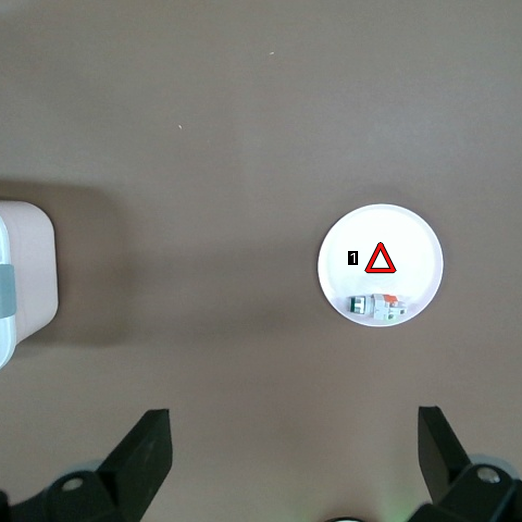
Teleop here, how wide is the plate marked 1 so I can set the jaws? Somewhere near 188 mm.
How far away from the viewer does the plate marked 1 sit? I'd say 635 mm.
